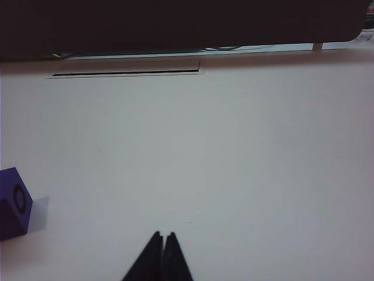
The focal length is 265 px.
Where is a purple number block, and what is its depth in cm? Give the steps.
Pixel: (13, 203)
Opposite edges: (16, 168), (16, 236)
Size in the image = 236 - 168 = 68 px
Physical size ≈ 7.0 cm
Distance = focal length · physical size / size in the image = 265 · 7.0 / 68 = 27.3 cm
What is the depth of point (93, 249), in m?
0.25
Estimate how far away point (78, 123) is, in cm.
46.0
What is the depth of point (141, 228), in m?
0.27
